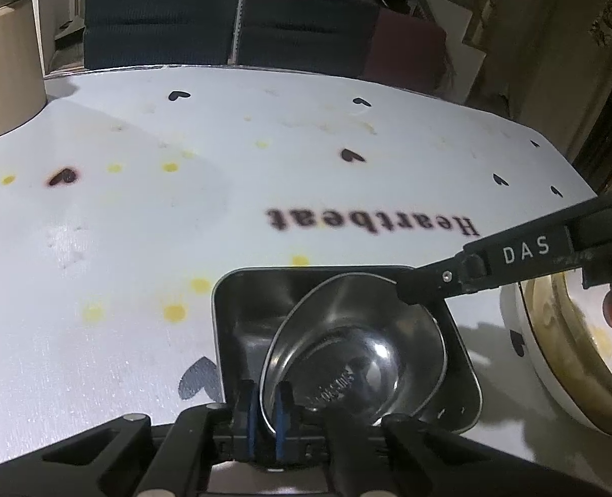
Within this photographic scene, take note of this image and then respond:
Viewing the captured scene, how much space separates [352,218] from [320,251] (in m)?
0.055

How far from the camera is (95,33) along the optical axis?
0.716 m

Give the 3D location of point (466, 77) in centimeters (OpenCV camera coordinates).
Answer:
(105.1, -112.8, 211.6)

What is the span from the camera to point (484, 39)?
193.7cm

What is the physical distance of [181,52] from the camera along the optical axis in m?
0.786

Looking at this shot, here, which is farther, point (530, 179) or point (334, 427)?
point (530, 179)

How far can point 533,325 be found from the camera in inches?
9.19

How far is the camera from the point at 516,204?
440 mm

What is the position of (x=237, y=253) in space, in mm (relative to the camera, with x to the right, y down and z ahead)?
(-49, 4, 267)

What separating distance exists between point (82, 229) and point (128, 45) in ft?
2.450

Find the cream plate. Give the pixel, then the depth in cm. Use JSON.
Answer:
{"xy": [571, 368], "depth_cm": 20.1}

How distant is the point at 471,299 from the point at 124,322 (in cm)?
26.4

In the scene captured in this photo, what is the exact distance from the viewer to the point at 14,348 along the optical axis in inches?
6.85

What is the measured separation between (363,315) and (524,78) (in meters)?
2.980

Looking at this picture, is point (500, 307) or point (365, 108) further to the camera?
point (365, 108)

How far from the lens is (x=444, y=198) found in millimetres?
390

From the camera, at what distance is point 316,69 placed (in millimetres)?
951

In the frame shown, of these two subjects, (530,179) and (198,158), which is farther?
(530,179)
